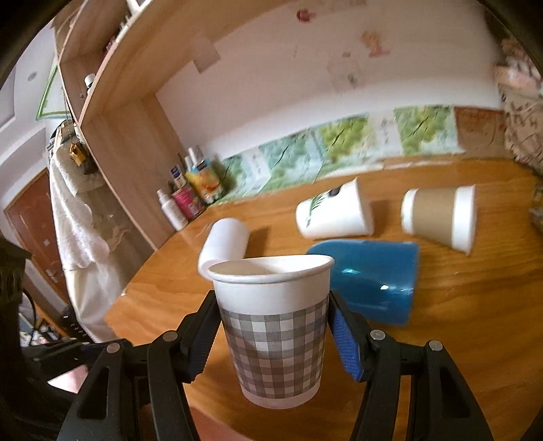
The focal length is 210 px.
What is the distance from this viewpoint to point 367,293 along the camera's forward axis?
138 mm

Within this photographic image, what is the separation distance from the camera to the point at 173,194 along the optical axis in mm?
545

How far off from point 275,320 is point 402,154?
47.9cm

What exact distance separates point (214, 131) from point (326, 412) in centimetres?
66.4

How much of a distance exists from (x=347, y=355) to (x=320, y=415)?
0.317 ft

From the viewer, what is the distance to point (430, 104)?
0.950 feet

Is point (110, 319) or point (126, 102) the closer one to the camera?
point (110, 319)

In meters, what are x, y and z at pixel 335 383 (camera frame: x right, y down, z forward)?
(0.048, 0.116, 0.134)

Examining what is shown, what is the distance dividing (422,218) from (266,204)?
1.076 feet

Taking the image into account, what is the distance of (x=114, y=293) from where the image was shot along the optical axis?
18.96 inches

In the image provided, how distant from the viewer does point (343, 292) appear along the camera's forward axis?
0.498 ft

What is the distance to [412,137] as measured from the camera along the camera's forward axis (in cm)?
36.2

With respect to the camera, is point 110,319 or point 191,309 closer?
point 191,309

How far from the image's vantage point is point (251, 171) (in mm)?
604

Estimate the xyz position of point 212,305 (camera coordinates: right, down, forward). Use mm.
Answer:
(-32, 34, 100)

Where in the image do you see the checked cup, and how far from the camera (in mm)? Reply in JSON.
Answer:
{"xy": [273, 325], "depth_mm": 80}

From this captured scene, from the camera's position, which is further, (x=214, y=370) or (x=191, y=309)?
(x=191, y=309)

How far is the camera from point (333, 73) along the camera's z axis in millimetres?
339
